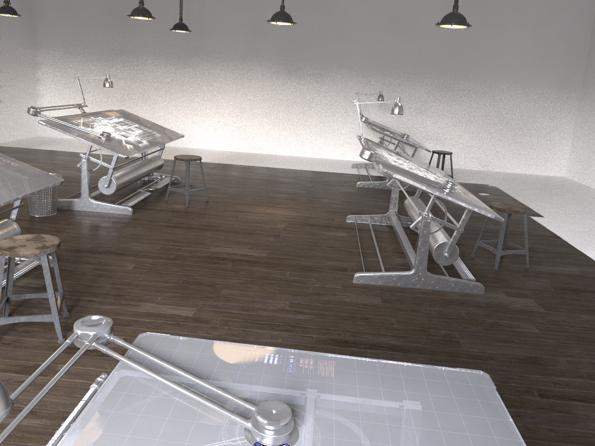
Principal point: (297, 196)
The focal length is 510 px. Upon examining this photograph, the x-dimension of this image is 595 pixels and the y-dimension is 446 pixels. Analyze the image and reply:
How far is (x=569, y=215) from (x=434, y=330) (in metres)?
4.37

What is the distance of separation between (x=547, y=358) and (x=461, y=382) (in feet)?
6.72

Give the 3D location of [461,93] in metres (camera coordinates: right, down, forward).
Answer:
(3.09, -1.93, 9.68)

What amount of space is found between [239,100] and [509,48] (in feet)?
16.8

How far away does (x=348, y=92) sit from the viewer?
980 cm

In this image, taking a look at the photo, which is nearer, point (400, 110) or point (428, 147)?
point (400, 110)

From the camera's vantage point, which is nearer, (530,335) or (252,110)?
(530,335)

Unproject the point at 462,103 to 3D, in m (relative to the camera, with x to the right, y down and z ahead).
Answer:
(3.11, -1.75, 9.72)

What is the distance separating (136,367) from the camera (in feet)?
3.89

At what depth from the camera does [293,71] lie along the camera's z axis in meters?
9.78

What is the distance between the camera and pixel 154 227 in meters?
4.92

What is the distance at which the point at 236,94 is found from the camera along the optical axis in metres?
9.94

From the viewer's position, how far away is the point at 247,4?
956cm

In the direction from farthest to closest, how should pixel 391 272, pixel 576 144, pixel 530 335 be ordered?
pixel 576 144, pixel 391 272, pixel 530 335

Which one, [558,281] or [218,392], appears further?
[558,281]

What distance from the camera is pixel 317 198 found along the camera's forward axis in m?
6.62

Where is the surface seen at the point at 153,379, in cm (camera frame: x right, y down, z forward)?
(-33, 42, 117)

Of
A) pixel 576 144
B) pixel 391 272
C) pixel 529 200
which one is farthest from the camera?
pixel 576 144

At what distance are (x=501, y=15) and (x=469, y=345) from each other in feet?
26.3

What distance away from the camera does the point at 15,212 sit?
12.0 feet

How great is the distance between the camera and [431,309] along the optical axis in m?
3.52

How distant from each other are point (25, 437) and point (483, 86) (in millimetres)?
9339

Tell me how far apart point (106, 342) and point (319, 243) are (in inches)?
140
